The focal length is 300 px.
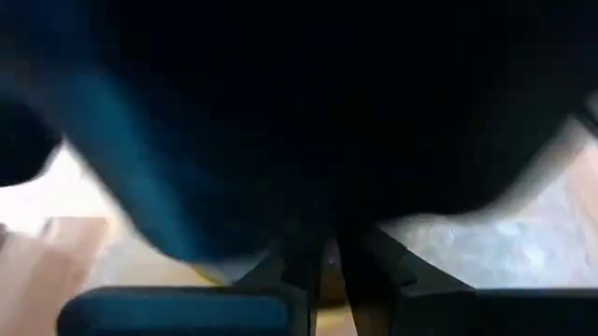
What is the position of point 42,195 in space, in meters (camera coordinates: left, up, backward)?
(0.197, -0.018, -0.227)

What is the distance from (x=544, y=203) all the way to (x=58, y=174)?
36.4 cm

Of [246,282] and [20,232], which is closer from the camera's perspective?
[246,282]

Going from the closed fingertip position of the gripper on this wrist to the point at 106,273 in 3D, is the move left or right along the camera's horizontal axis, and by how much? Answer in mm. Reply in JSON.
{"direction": "left", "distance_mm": 135}

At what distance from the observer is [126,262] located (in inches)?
7.67

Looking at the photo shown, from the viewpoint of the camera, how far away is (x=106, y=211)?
0.715 ft

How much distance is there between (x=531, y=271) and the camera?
18.8cm

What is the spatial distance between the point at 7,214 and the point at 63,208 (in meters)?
0.04

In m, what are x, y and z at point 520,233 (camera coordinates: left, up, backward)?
(-0.147, -0.041, -0.201)

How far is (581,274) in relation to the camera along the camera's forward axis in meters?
0.19

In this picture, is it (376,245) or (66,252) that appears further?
(66,252)

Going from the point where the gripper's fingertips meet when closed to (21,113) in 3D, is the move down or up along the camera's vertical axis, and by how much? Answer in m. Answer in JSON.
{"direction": "up", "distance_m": 0.030}

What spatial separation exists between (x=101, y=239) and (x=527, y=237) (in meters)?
0.29

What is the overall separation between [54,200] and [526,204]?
341 millimetres

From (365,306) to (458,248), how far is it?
0.14 m

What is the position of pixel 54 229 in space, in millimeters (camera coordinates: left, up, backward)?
(174, -40, -211)

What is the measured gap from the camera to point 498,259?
0.19m

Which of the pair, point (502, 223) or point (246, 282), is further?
point (502, 223)

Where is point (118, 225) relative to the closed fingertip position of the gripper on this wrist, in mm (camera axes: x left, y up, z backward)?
(139, -18, -102)

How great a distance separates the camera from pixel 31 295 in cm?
18.6

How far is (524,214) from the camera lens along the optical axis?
0.21m

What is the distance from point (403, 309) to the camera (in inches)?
2.10

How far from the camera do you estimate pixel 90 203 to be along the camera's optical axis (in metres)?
0.22

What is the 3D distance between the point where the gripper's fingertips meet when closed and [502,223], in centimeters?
15.7
